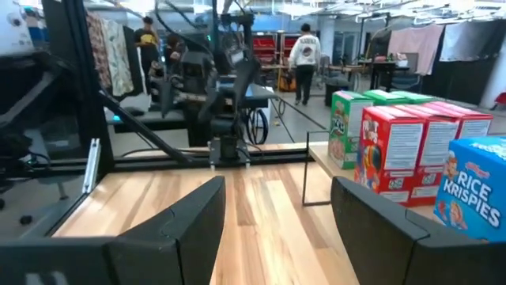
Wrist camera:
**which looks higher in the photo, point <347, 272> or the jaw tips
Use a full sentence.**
In the photo, the jaw tips appear higher than point <347, 272>.

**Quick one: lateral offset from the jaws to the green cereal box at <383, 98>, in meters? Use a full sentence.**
The TCP must translate sideways to align with the green cereal box at <383, 98>, by 0.194 m to the right.

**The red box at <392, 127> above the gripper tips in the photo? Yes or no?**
Yes.

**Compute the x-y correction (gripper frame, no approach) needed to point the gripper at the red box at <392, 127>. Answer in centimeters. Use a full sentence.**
To line the gripper up with the red box at <392, 127> in its own frame, it should move 14.4 cm to the right and 2.9 cm down.

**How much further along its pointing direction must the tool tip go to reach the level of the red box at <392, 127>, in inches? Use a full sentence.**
The axial distance from the jaws to the red box at <392, 127> is 7.2 in.

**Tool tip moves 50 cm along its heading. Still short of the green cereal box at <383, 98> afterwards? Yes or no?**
No.

